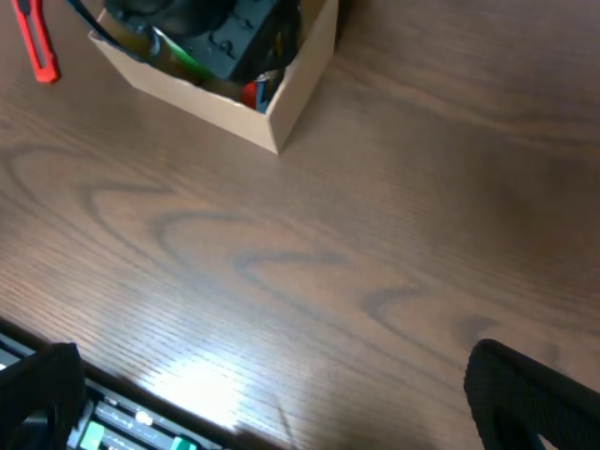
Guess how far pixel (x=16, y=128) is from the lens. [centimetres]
The camera is 45.2 cm from pixel (x=16, y=128).

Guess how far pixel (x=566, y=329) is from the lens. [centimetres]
The camera is 39.7 cm from pixel (x=566, y=329).

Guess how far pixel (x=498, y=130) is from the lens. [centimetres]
The camera is 43.2 cm from pixel (x=498, y=130).

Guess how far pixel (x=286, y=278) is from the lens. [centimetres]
The camera is 41.3 cm from pixel (x=286, y=278).

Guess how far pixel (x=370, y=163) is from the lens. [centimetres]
The camera is 43.1 cm from pixel (x=370, y=163).

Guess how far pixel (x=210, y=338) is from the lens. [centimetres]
The camera is 40.6 cm from pixel (x=210, y=338).

